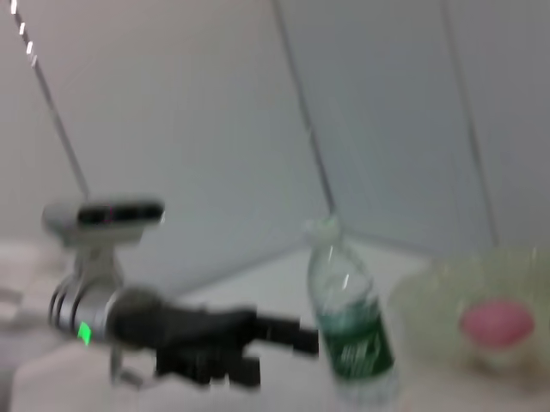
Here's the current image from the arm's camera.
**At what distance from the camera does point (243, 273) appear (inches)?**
36.6in

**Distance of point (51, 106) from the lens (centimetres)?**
79.8cm

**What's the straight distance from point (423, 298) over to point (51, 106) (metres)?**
0.608m

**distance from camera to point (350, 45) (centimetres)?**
76.0cm

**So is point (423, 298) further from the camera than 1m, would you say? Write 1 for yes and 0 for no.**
0

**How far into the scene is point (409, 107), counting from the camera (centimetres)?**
69.1cm

